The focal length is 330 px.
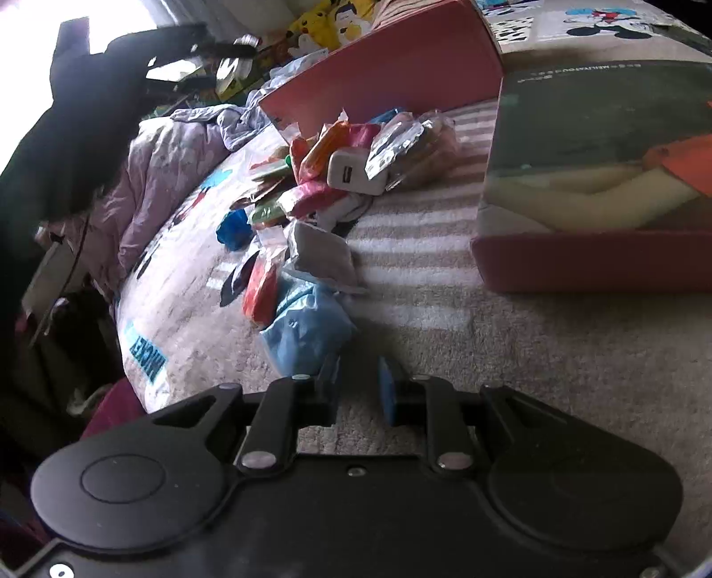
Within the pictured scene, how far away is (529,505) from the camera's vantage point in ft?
0.132

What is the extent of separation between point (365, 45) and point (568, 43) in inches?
11.87

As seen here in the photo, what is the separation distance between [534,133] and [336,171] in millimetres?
140

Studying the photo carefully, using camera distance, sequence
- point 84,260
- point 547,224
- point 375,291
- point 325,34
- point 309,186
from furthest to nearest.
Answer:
point 325,34 → point 84,260 → point 309,186 → point 375,291 → point 547,224

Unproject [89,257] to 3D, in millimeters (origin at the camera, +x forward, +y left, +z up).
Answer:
(772, 825, 91)

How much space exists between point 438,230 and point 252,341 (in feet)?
0.483

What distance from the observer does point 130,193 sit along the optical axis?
778mm

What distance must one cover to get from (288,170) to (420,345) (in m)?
0.234

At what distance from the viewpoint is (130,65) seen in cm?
17.2

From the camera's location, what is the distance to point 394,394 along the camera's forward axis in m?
0.090

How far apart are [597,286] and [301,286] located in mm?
152

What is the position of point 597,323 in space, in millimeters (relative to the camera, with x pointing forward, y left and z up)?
(104, -94, -14)

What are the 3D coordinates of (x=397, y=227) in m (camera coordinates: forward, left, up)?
(0.210, -0.026, 0.038)

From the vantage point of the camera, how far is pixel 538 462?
50 millimetres

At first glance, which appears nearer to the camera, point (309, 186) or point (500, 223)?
point (500, 223)

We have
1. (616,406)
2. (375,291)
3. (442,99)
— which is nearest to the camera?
(616,406)

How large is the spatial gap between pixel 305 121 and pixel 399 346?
31.0cm

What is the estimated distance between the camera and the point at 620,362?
90mm

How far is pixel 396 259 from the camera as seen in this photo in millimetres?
192

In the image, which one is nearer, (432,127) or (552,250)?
(552,250)

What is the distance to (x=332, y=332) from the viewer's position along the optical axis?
5.90 inches

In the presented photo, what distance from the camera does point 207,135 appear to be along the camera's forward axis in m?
0.908
